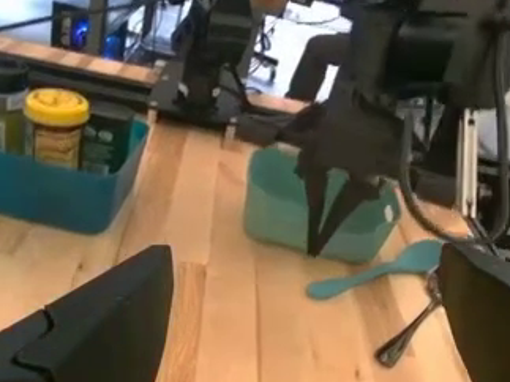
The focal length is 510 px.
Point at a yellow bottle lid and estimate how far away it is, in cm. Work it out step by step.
Position in the image: (56, 108)
Edge pixels: (26, 108), (87, 108)
Apparent span = 87 - 26 = 61 px
Real span ≈ 4.6 cm
Distance = focal length · real span / apparent span = 510 · 4.6 / 61 = 38.5 cm
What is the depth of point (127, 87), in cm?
72.8
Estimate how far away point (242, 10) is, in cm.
63.1
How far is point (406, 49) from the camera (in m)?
0.363
